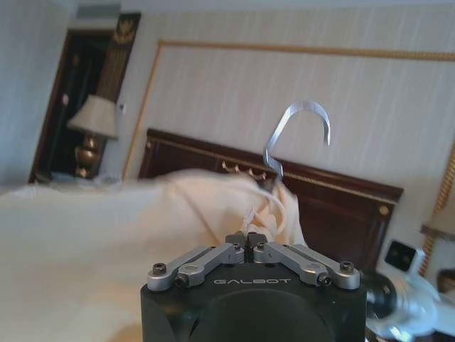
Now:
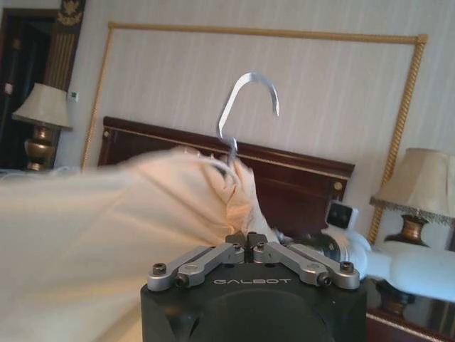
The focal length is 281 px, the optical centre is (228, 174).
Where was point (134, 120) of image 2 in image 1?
[176, 132]
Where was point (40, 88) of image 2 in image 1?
[92, 100]
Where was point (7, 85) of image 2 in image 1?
[64, 96]
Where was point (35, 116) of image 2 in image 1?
[87, 125]
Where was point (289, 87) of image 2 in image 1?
[334, 105]
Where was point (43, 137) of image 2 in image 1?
[91, 145]
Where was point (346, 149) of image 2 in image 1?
[394, 172]
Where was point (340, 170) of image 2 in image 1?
[387, 194]
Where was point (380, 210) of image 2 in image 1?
[432, 240]
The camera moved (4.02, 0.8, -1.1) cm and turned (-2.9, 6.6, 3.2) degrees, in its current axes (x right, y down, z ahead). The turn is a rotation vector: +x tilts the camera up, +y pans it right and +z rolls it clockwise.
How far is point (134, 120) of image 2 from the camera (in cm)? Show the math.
Same point in image 1: (176, 132)
Lens distortion: small
Corrected for the turn = (176, 132) rotated by (2.9, -6.6, -3.2) degrees = (138, 120)
Disparity in x = 138 - 134 = 4 px, too small to triangulate
Estimated depth ≈ 230.6 cm
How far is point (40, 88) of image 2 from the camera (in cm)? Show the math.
Same point in image 1: (92, 100)
Lens distortion: small
Corrected for the turn = (92, 100) rotated by (2.9, -6.6, -3.2) degrees = (42, 88)
Disparity in x = 42 - 40 = 2 px, too small to triangulate
Estimated depth ≈ 226.2 cm
